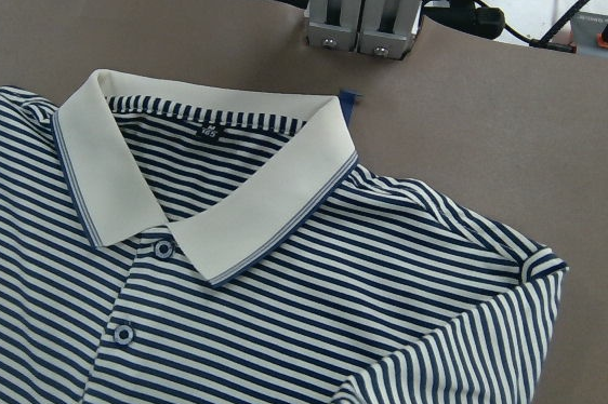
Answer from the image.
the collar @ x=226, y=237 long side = 16.0 centimetres
